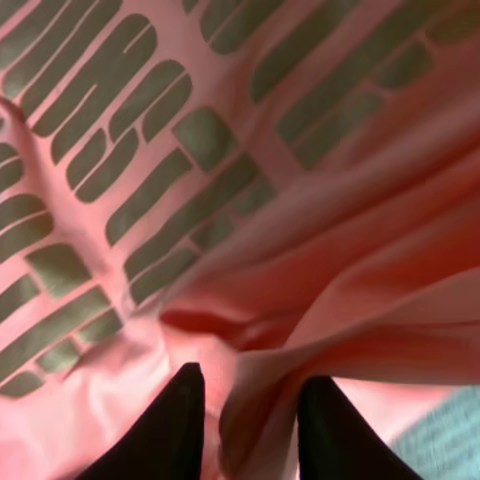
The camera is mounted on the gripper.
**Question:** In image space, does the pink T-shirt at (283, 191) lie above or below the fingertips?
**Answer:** above

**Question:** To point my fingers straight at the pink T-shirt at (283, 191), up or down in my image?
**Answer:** up

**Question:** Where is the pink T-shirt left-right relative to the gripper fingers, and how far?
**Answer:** right by 1.0 cm

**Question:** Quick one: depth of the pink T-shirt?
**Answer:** 13.2 cm

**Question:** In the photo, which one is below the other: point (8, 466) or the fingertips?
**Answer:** point (8, 466)

